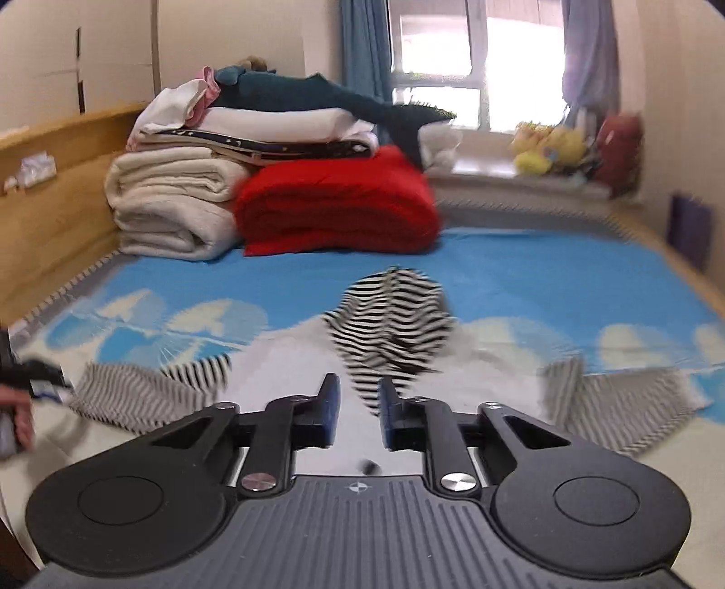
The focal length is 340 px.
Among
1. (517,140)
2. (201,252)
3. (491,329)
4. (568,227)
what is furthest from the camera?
(517,140)

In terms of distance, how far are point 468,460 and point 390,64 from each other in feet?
6.57

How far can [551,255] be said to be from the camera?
2.844 ft

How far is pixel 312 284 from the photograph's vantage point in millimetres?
779

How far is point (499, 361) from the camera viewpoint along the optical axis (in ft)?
1.73

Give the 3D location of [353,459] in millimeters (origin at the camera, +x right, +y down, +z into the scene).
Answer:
(-10, 186, 384)

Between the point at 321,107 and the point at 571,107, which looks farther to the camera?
the point at 571,107

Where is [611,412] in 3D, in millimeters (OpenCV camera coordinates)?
(377, 159, 391)

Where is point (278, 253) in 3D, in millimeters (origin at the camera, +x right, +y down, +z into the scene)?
(-233, -151, 932)

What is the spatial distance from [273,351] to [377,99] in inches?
31.35

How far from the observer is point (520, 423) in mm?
79

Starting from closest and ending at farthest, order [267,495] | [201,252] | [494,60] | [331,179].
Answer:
[267,495]
[331,179]
[201,252]
[494,60]

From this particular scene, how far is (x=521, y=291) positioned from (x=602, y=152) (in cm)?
95.6

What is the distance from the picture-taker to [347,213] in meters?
0.84

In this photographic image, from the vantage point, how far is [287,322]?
0.65m

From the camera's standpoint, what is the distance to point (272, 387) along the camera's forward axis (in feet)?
1.61

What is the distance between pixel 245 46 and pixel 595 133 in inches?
65.95

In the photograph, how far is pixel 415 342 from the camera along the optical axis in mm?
553

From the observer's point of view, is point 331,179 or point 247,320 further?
point 331,179

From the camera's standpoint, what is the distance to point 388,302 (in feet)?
2.03

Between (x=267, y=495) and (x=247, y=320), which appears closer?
(x=267, y=495)

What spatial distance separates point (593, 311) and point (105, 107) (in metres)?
1.71

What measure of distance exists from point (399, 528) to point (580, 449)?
46 mm
